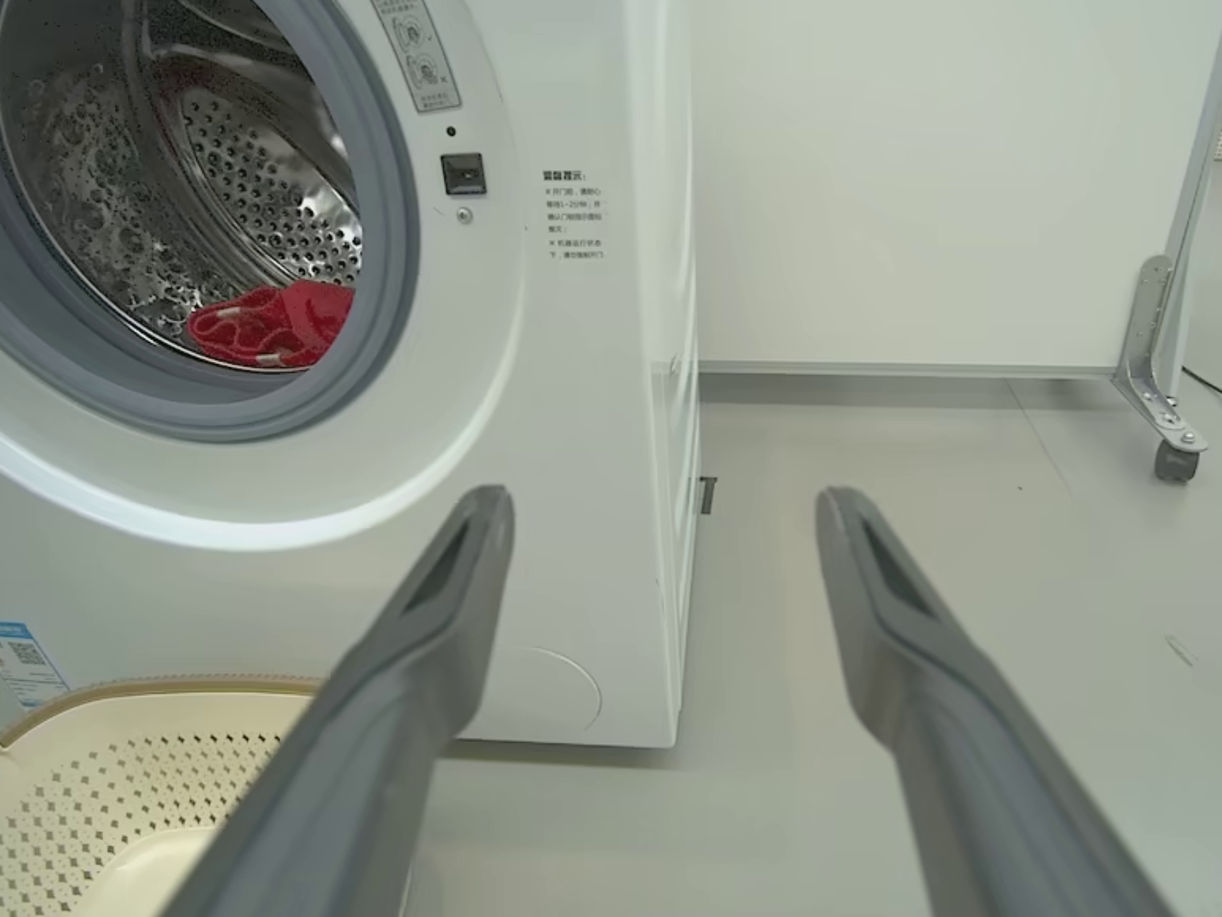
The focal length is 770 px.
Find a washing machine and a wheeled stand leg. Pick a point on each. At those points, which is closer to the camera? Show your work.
Washing machine: at (68, 117), depth ≈ 64.9 cm
Wheeled stand leg: at (1178, 452), depth ≈ 88.8 cm
Comparison: 64.9 < 88.8
Closer to the camera: washing machine
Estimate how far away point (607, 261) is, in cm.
39.7
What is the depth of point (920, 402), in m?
1.14
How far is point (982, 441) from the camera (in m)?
1.03
